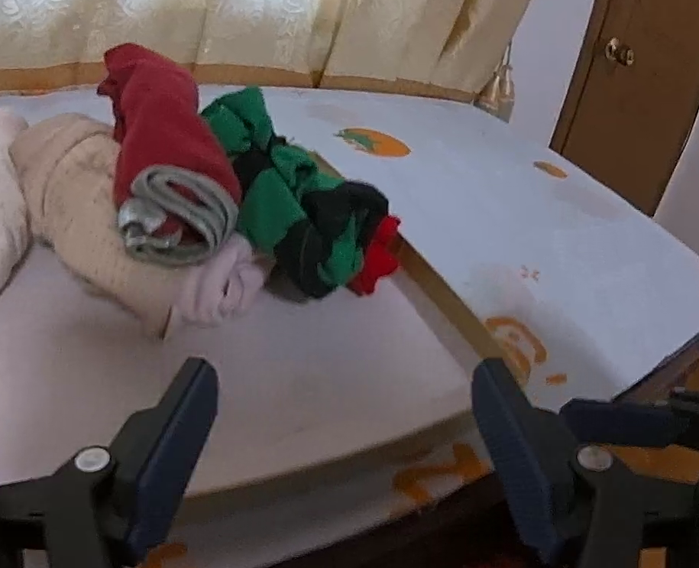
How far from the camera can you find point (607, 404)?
6.76 inches

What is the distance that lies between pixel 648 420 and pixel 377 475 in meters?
0.117

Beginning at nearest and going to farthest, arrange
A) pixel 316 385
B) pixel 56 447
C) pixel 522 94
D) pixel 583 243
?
pixel 56 447 < pixel 316 385 < pixel 583 243 < pixel 522 94

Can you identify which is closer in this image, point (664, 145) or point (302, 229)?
point (302, 229)

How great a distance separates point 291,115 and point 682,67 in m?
1.380

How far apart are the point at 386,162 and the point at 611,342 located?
28.0cm

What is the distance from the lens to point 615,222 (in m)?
0.476

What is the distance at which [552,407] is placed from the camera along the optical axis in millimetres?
234

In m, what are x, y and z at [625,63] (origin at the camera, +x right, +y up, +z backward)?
(0.695, 0.532, -0.921)

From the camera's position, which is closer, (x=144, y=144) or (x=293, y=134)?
(x=144, y=144)

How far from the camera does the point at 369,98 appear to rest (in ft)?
2.145

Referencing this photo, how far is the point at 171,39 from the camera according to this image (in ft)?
1.664

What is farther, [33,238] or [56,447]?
[33,238]

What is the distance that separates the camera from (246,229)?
238mm

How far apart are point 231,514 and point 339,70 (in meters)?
0.630

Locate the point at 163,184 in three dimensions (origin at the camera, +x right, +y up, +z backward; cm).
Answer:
(-7.7, 4.0, -17.9)

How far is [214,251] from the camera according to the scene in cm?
20.9

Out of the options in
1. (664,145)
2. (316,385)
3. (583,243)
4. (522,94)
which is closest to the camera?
(316,385)

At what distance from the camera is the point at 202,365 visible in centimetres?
10.6

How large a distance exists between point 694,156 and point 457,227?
5.516 ft

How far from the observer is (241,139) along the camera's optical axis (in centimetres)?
24.0

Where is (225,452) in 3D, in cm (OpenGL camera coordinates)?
(-5.1, -7.1, -18.1)

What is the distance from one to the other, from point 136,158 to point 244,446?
13.4cm
